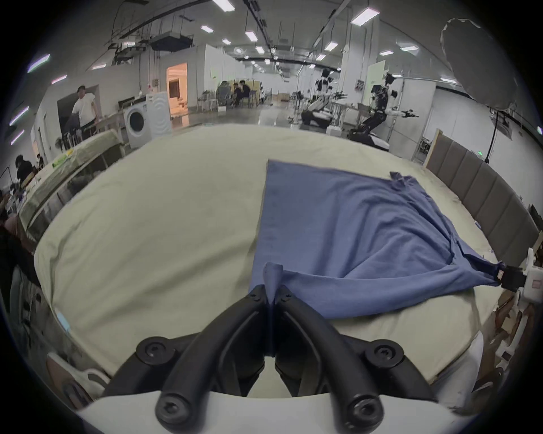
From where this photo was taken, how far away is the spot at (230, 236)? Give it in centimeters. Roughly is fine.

24

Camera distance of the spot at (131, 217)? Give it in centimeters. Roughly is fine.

24

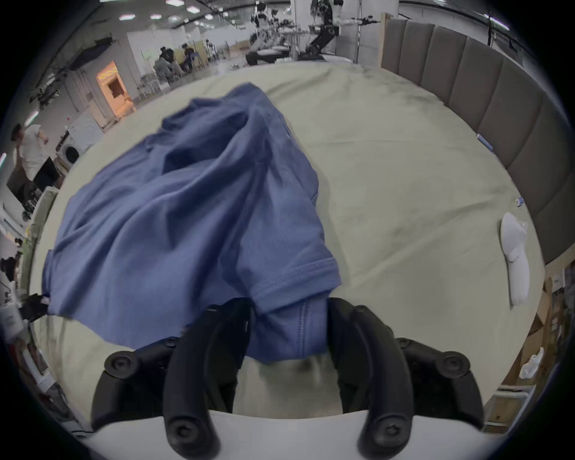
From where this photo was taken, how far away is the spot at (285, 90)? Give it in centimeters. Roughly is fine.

27

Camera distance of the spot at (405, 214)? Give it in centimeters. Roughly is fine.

13

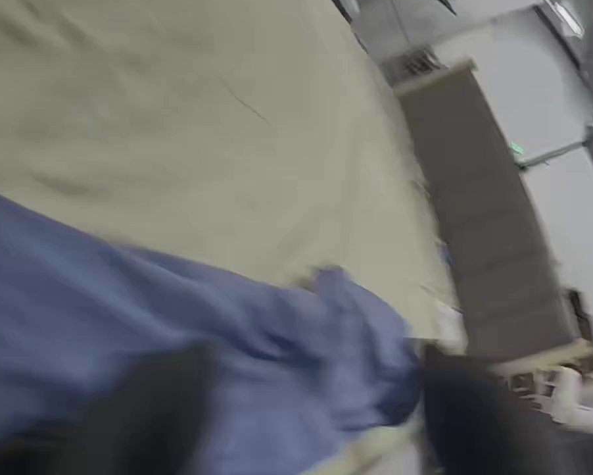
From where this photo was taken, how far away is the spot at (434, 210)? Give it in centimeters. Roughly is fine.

129

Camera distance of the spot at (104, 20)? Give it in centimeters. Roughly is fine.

22

